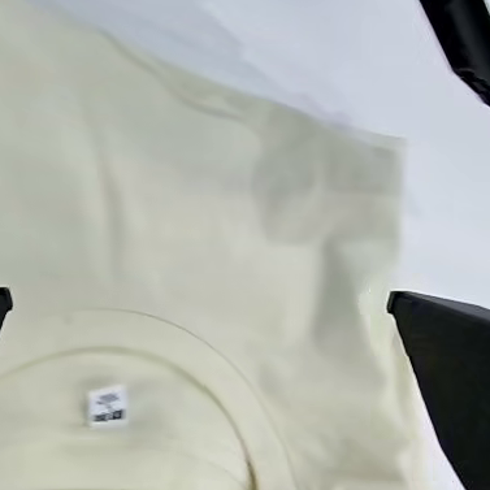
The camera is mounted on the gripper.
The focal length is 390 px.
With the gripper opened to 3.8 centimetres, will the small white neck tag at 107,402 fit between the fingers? yes
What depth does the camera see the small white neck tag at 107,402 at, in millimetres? about 166 millimetres
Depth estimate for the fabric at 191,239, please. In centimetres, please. about 20.4 centimetres
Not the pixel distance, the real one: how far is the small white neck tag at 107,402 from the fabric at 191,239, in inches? about 3.5 inches
